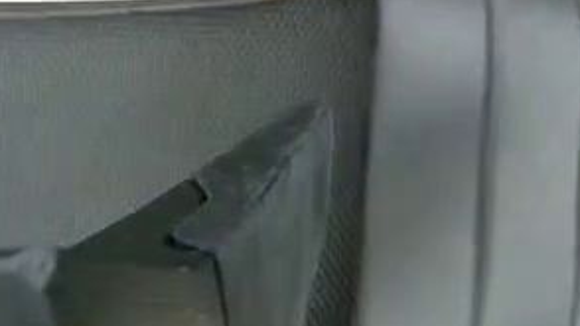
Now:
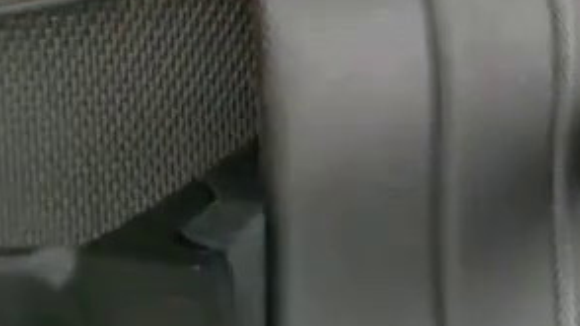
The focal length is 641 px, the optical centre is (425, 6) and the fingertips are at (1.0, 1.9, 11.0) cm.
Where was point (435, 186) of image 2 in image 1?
[483, 158]
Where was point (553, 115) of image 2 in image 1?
out of view
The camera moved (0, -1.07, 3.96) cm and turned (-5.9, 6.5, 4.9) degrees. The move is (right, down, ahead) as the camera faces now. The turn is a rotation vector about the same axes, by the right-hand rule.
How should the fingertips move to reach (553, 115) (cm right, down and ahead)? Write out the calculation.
In image 1: out of view, so can't triangulate
Depth by eye: about 9.9 cm
Right of the camera = (x - centre x) * depth / focal length = (553 - 425) * 9.9 / 641 = 2.0 cm
Down from the camera = (y - centre y) * depth / focal length = (115 - 6) * 9.9 / 641 = 1.7 cm
From the fingertips = (right, down, depth) - fingertips = (2.0, 1.7, 9.9) - (1.0, 1.9, 11.0) = (1.0, -0.2, -1.1) cm
Would closing now pinch that exact spot? yes
